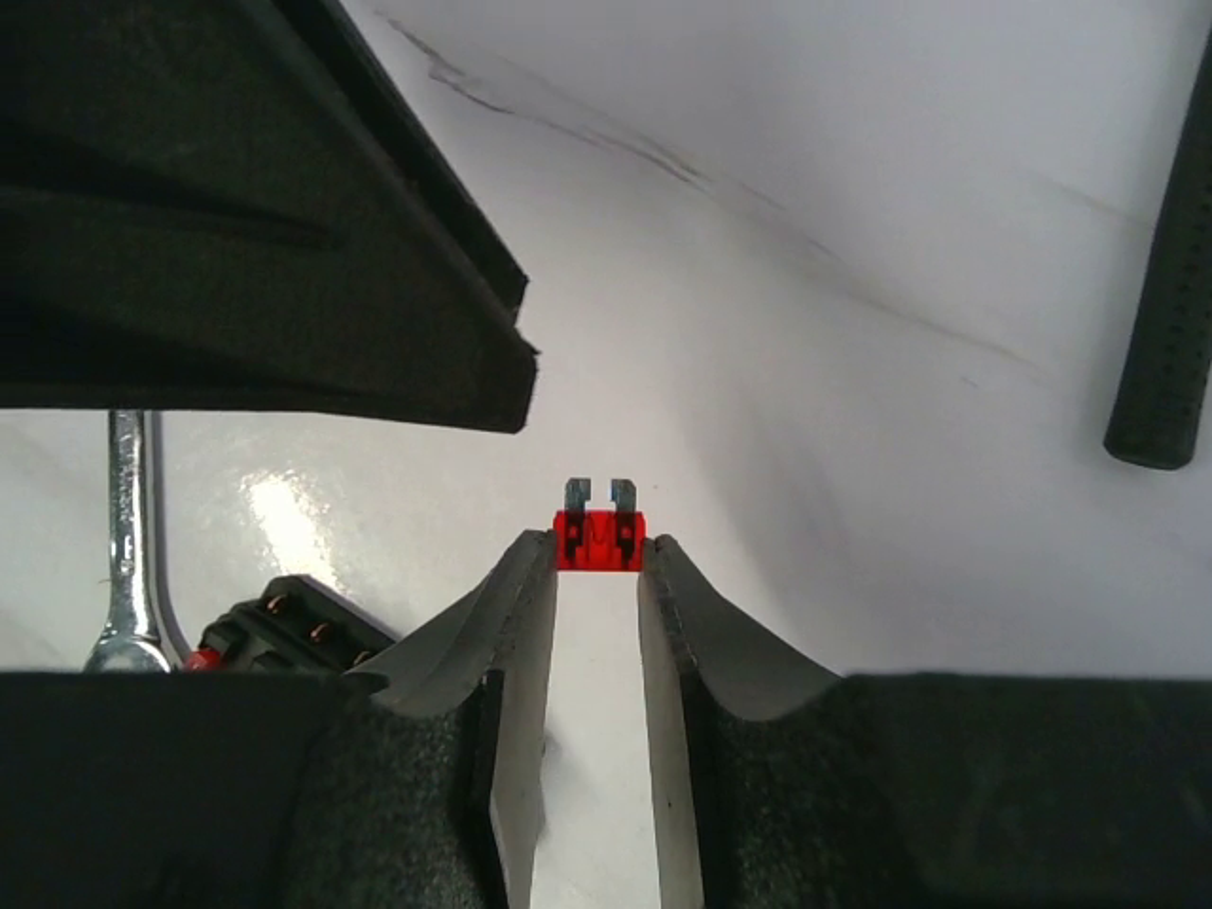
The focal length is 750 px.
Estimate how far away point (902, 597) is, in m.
0.198
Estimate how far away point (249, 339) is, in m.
0.092
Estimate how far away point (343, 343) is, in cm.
9.5
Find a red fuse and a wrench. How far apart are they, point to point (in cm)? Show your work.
Red fuse: at (599, 540), depth ≈ 14.7 cm
Wrench: at (137, 642), depth ≈ 22.3 cm
Difference across the image ≈ 14.6 cm
Depth difference = 22.3 - 14.7 = 7.6 cm
Distance = √(difference across the image² + depth difference²) = √(14.6² + 7.6²) = 16.5 cm
